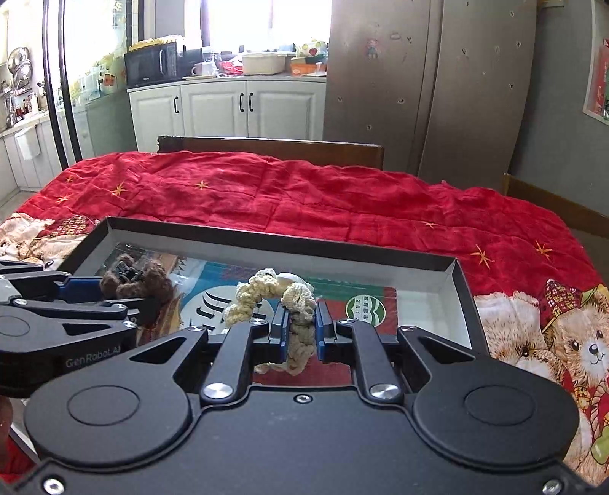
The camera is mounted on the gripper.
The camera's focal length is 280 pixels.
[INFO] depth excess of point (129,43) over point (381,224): 1.131 m.
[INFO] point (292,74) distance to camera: 1.458 m.
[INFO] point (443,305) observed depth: 0.197 m.
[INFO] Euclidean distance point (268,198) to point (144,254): 0.155 m.
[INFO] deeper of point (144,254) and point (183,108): Point (183,108).
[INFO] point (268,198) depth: 0.328 m.
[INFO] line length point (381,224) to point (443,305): 0.127 m.
